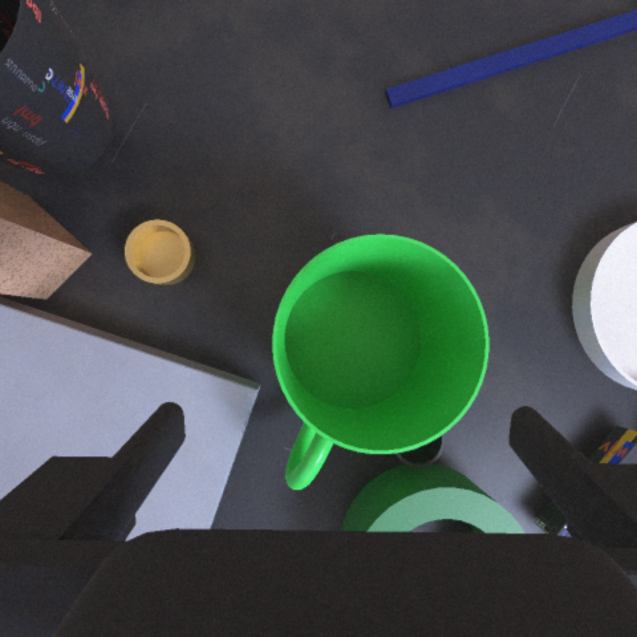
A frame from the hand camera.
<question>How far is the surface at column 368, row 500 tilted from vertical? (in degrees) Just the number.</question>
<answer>0</answer>
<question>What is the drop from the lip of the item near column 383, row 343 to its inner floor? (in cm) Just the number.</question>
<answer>9.3</answer>
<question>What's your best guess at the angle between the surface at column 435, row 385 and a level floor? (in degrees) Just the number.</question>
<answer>89</answer>
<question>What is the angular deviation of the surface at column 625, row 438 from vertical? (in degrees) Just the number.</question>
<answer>0</answer>
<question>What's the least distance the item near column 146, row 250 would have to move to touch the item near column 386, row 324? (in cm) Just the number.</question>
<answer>6.8</answer>
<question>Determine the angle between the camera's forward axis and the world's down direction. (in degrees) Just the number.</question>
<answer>4</answer>
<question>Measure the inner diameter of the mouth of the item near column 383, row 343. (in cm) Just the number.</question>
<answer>9.6</answer>
